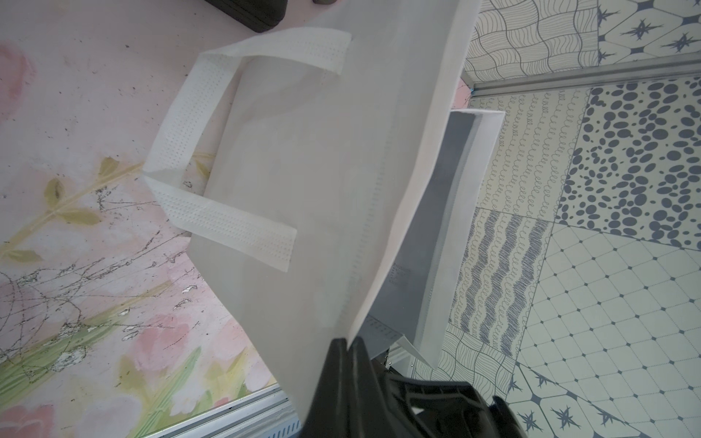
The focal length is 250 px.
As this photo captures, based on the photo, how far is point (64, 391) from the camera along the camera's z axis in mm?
263

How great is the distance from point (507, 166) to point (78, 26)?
2.840 feet

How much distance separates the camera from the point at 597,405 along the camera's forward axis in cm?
53.9

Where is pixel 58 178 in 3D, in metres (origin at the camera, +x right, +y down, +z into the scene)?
(-0.269, -0.030, 0.230)

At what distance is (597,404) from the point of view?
540 millimetres

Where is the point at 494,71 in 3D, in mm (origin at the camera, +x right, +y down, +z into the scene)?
(415, -370, 683)

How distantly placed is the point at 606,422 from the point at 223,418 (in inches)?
30.59

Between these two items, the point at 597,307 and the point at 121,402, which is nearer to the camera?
the point at 121,402

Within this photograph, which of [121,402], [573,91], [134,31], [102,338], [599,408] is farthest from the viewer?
[573,91]

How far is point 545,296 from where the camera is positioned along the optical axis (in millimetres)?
620

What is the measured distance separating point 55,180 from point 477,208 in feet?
2.837

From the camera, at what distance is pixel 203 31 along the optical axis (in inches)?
10.98

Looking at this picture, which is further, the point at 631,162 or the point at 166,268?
the point at 631,162

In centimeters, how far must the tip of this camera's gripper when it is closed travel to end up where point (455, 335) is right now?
81.9

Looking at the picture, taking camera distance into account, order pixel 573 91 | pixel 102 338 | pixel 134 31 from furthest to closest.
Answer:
pixel 573 91, pixel 102 338, pixel 134 31

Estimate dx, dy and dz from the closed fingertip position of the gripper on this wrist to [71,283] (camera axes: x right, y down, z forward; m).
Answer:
(-0.279, 0.017, 0.154)

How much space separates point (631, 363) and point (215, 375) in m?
0.803

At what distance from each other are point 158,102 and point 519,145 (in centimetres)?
82.4

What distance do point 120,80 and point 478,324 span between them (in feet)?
2.939

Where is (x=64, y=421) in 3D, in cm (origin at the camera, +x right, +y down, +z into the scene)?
(-30.7, 21.2, 26.7)

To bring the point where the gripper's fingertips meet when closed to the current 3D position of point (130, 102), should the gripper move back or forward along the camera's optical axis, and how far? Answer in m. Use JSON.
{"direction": "forward", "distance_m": 0.156}

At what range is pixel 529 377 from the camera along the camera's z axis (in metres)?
0.631

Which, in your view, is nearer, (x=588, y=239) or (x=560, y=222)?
(x=588, y=239)

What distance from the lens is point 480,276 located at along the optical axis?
73.6cm

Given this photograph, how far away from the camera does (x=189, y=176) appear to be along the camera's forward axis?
29.9 centimetres

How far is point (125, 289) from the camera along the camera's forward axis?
0.918 ft

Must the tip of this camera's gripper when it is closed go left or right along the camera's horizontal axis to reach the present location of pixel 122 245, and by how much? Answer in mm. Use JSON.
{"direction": "left", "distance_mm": 246}
